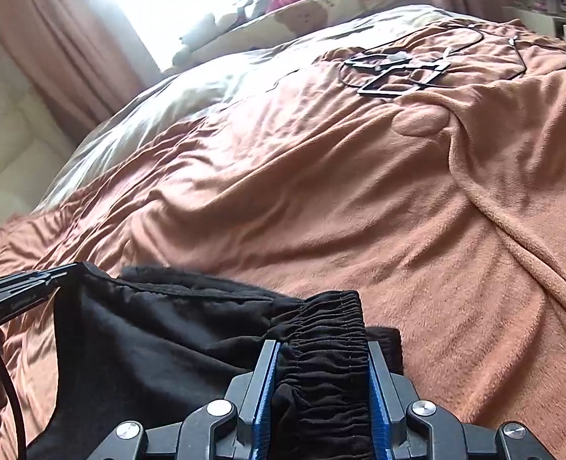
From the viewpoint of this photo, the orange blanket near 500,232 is 164 mm away.
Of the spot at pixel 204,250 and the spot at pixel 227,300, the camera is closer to the spot at pixel 227,300.
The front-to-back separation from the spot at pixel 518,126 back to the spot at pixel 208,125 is 377 mm.
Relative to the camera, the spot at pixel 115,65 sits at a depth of 1172 mm.
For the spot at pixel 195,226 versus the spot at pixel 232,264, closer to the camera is the spot at pixel 232,264.
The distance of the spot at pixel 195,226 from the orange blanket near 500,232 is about 274 mm.
